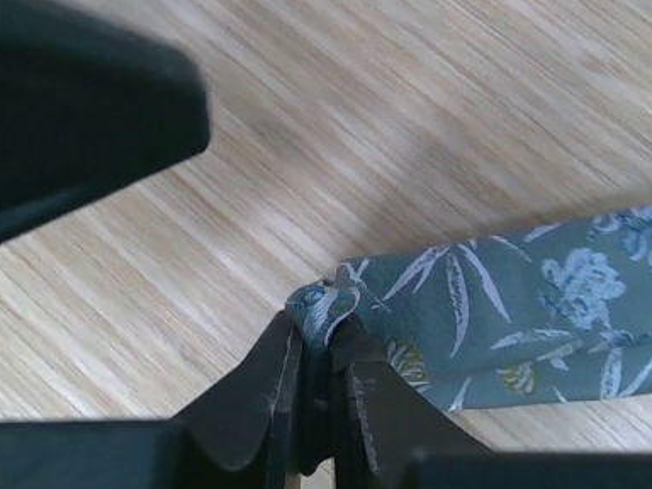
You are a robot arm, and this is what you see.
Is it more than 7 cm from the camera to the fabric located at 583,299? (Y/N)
Y
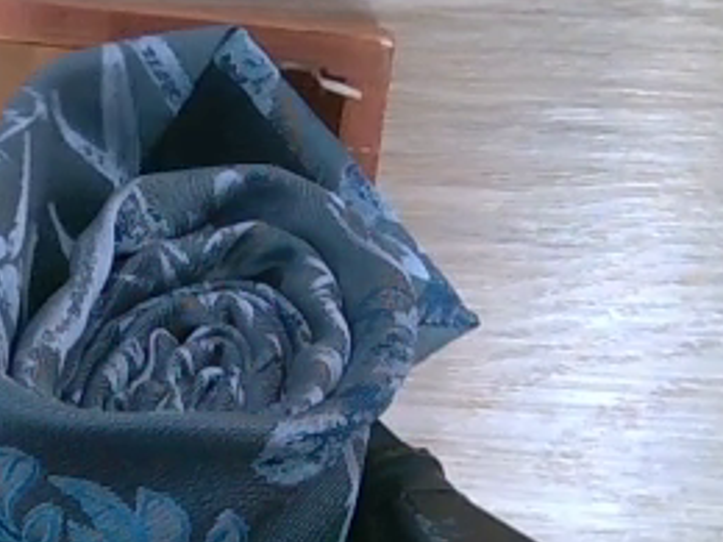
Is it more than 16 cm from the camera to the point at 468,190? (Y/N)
Y
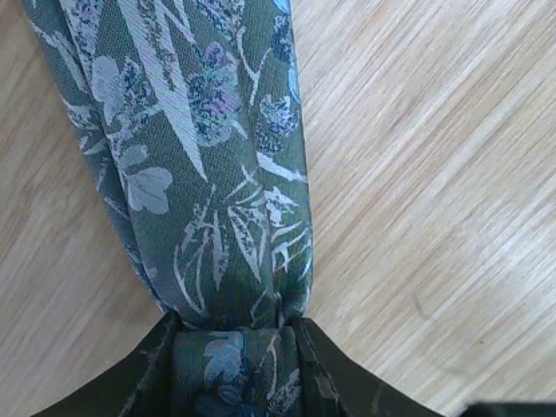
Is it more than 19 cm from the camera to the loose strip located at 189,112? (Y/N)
N
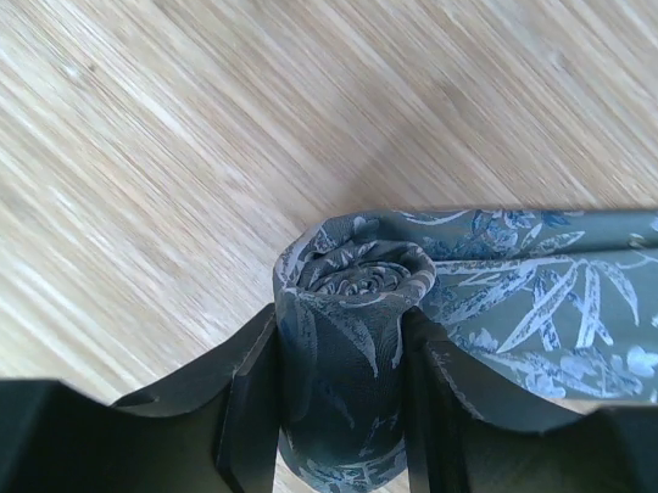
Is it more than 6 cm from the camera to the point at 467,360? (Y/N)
Y
